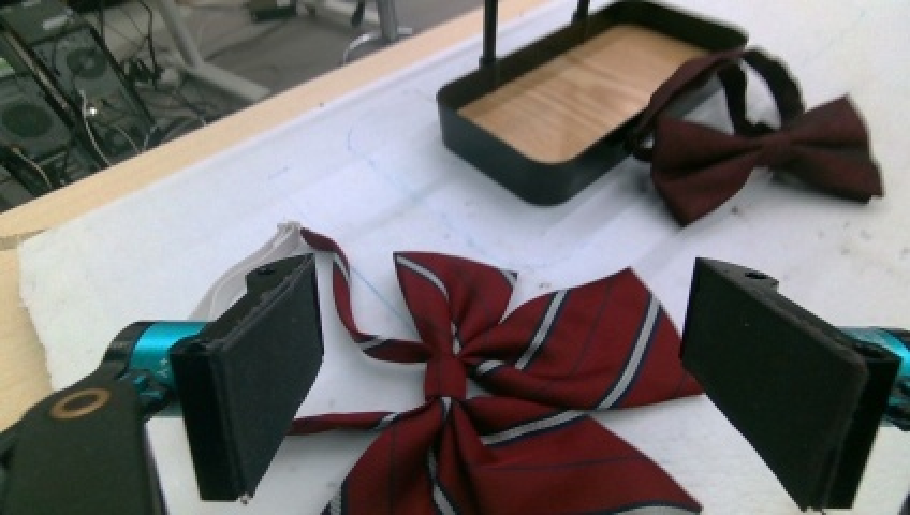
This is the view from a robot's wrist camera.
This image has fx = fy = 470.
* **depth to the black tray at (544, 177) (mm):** 235
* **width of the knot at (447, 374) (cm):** 1.6
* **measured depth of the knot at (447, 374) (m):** 0.175
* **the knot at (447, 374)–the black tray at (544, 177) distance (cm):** 11.4
